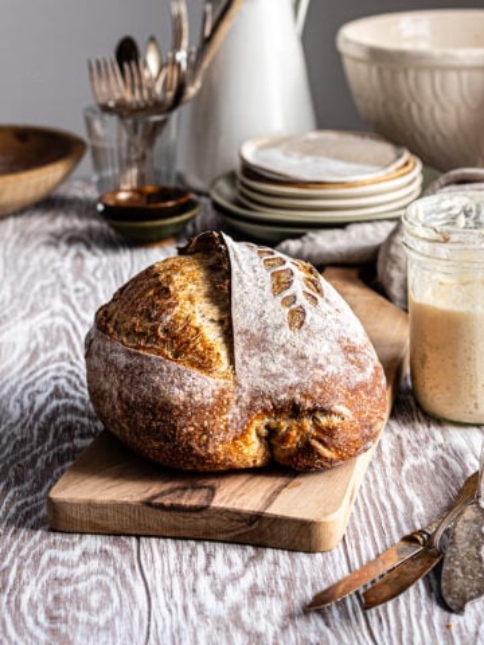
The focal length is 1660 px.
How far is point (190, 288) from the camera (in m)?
1.149
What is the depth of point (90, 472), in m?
1.127
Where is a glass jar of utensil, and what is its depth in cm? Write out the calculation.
Pixel: (132, 149)
Edge pixels: (89, 141), (175, 156)
Apparent span = √((175 − 89)² + (156 − 141)²) = 87 px
True span ≈ 8.6 cm
Depth = focal length × true span ÷ apparent span = 1660 × 8.6 ÷ 87 = 164.1 cm
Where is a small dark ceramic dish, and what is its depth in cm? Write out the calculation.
Pixel: (155, 226)
Edge pixels: (118, 233), (199, 210)
Apparent span = √((199 − 118)² + (233 − 210)²) = 84 px
True span ≈ 7.8 cm
Depth = focal length × true span ÷ apparent span = 1660 × 7.8 ÷ 84 = 154.1 cm
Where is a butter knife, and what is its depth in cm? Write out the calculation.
Pixel: (382, 561)
Edge pixels: (305, 610), (476, 485)
Apparent span = √((476 − 305)² + (610 − 485)²) = 212 px
True span ≈ 13.4 cm
Depth = focal length × true span ÷ apparent span = 1660 × 13.4 ÷ 212 = 104.9 cm
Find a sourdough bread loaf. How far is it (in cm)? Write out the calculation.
Pixel: (234, 362)
Edge pixels: (86, 337), (385, 391)
Apparent span = √((385 − 86)² + (391 − 337)²) = 304 px
True span ≈ 20.4 cm
Depth = focal length × true span ÷ apparent span = 1660 × 20.4 ÷ 304 = 111.4 cm
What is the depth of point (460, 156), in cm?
163.2
